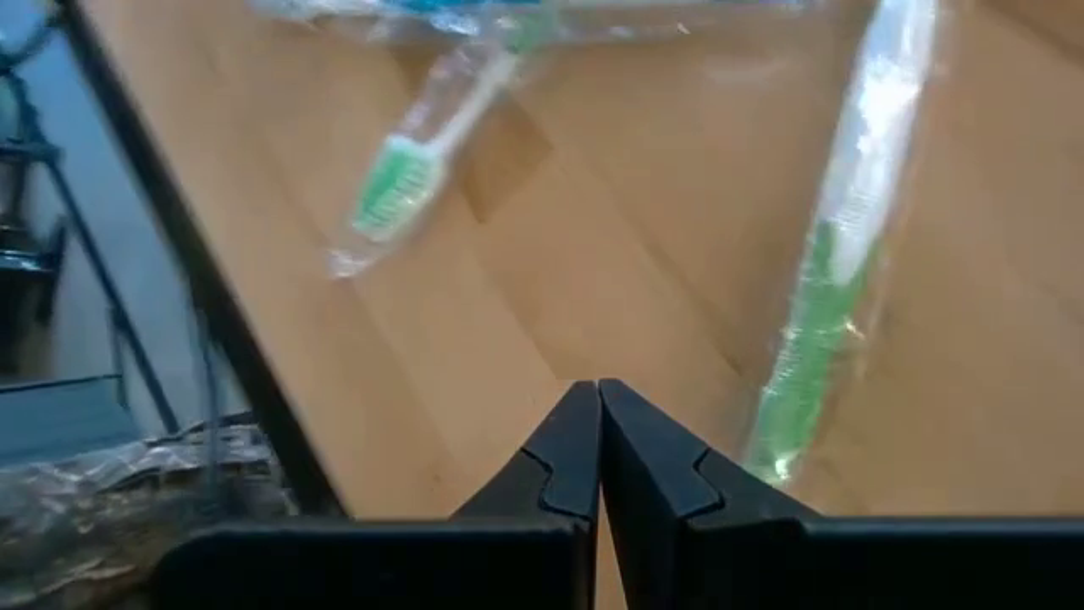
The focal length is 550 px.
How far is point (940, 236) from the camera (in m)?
0.11
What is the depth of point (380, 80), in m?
0.17
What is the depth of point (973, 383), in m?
0.11
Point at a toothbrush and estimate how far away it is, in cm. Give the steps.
Pixel: (871, 143)
Opposite edges: (811, 230), (876, 248)
Apparent size = sqrt((876 - 811)^2 + (248 - 230)^2) = 67 px
True size: about 1.4 cm
Distance = focal length * true size / apparent size = 550 * 1.4 / 67 = 11.5 cm
